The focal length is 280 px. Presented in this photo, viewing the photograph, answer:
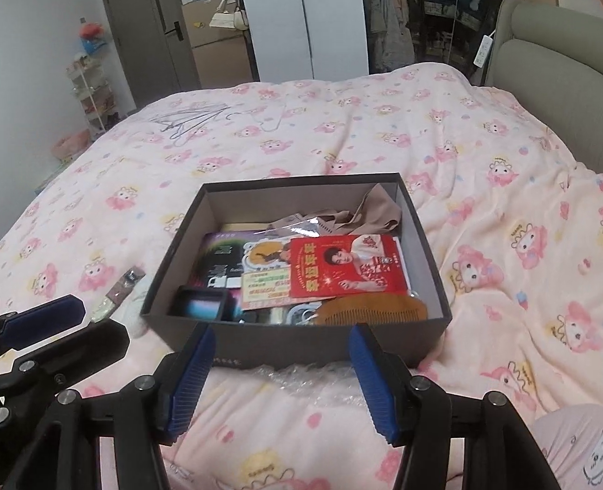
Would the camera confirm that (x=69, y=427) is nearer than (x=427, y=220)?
Yes

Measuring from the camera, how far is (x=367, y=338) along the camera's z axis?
0.334ft

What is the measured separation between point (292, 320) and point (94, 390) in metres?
0.29

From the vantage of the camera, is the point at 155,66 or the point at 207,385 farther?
the point at 155,66

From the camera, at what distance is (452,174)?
20.45 inches

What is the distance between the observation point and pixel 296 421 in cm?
24.8

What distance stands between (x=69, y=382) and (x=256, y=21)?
2.07 m

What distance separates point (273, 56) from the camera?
1618 millimetres

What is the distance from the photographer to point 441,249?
39.0cm

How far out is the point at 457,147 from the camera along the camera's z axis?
0.57m

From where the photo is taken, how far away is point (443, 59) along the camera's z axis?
4.773 ft

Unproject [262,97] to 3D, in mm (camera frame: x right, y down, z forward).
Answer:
(-144, -584, 1003)

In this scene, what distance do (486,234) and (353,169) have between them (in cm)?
29.6

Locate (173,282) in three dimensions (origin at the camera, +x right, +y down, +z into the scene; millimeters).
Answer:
(-154, 45, 317)

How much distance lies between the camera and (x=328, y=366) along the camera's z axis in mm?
282

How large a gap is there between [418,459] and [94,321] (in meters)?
0.48

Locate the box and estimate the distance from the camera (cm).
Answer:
(298, 345), 25.0 cm
